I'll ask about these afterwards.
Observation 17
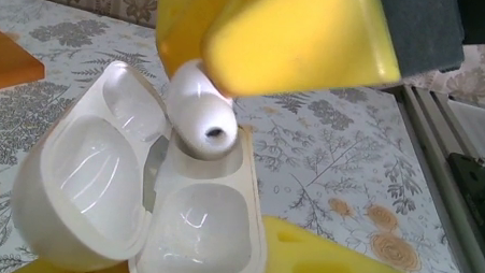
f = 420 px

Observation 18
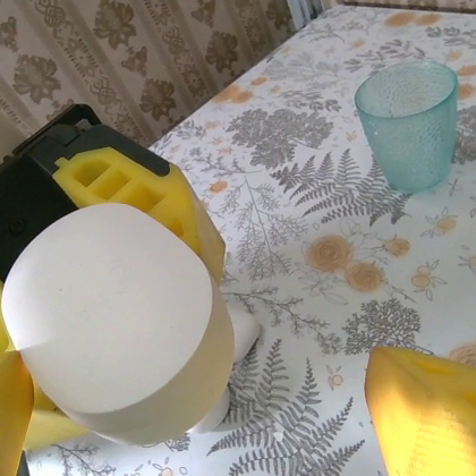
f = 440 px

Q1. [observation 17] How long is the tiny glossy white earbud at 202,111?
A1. 20 millimetres.

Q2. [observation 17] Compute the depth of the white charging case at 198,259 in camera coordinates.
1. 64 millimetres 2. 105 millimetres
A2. 1. 64 millimetres

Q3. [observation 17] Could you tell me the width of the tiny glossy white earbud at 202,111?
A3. 12 millimetres.

